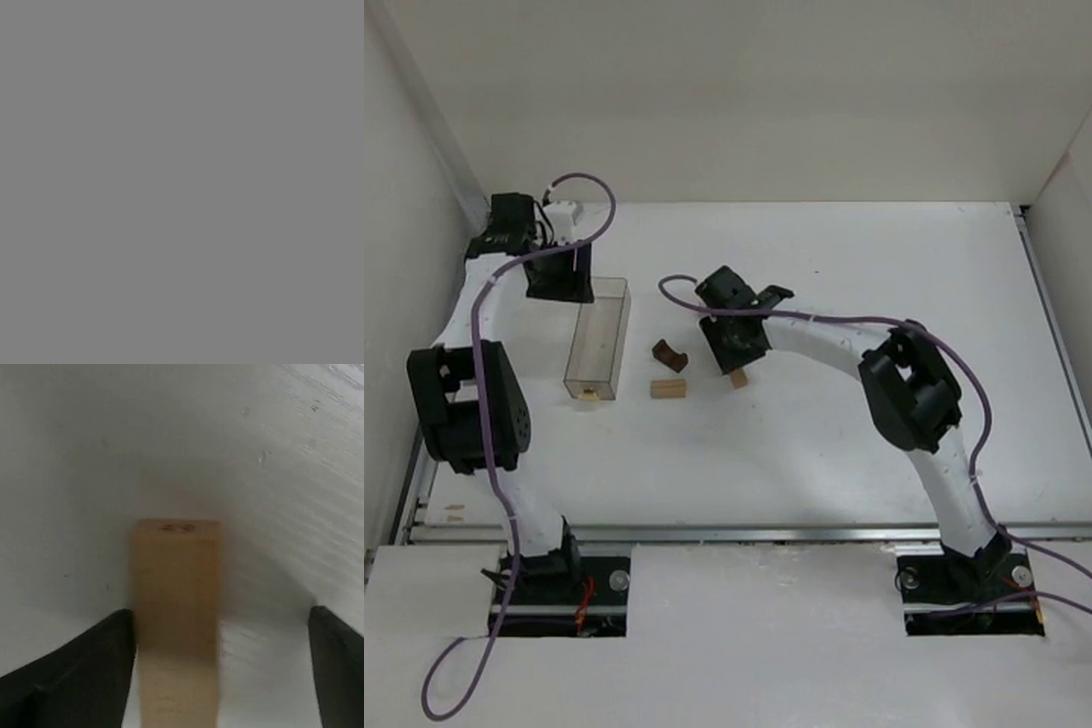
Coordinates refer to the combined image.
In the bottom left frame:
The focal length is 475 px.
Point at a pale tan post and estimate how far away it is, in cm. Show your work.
Pixel: (176, 625)
Endpoints: (135, 633), (218, 633)
Size in the image = 218 - 135 = 83 px
Physical size ≈ 2.4 cm
Distance from the camera = focal length × physical size / size in the image = 475 × 2.4 / 83 = 13.7 cm
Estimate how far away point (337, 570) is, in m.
0.145
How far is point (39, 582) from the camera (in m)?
0.147
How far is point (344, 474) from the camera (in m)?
0.133
